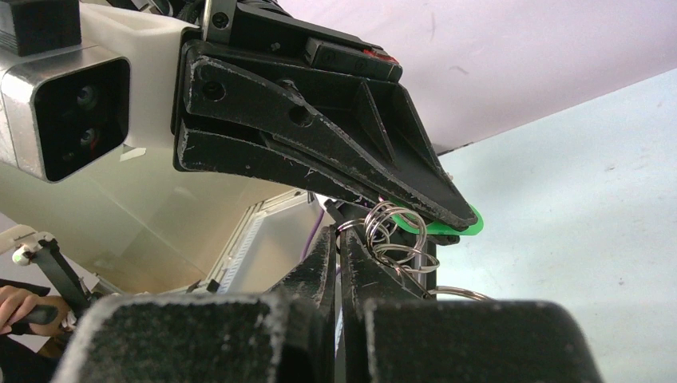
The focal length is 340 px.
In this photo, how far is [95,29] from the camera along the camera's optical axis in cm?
12.0

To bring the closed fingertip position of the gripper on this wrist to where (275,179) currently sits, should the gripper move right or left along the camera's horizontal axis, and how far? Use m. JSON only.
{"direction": "left", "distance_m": 0.028}

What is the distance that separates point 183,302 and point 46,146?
0.380ft

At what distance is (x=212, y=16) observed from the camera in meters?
0.123

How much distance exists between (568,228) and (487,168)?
18.3cm

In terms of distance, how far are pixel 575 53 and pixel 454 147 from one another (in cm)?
26.2

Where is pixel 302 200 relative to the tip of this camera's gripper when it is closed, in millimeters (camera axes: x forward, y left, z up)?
(726, 99, -3)

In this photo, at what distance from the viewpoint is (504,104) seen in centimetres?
65.8

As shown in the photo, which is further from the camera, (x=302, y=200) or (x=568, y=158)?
(x=302, y=200)

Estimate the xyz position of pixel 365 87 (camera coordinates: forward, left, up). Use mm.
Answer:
(157, -11, 48)

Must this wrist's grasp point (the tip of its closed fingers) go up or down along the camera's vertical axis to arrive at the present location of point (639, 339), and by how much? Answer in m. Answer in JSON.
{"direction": "down", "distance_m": 0.112}

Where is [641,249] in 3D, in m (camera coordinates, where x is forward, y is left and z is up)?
(0.351, -0.310, -0.058)

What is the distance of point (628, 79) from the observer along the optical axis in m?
0.581

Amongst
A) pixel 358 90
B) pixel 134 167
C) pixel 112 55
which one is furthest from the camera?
pixel 134 167

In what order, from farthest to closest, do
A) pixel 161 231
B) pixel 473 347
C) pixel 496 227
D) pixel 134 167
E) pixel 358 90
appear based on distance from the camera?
1. pixel 161 231
2. pixel 134 167
3. pixel 496 227
4. pixel 358 90
5. pixel 473 347

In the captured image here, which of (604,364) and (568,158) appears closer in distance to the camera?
(604,364)

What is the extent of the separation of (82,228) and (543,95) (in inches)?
75.80

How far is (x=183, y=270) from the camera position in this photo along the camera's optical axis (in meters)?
1.706

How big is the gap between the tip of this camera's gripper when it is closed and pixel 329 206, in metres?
0.304

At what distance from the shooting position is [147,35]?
0.413ft

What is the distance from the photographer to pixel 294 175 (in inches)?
5.78

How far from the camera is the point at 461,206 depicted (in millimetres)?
140

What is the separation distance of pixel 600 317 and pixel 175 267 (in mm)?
1765

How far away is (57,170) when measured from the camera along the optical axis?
0.120m

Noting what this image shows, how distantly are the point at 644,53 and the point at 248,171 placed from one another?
704 mm

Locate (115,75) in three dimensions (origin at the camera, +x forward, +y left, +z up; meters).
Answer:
(0.126, 0.083, 0.043)

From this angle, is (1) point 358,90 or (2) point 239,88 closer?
(2) point 239,88
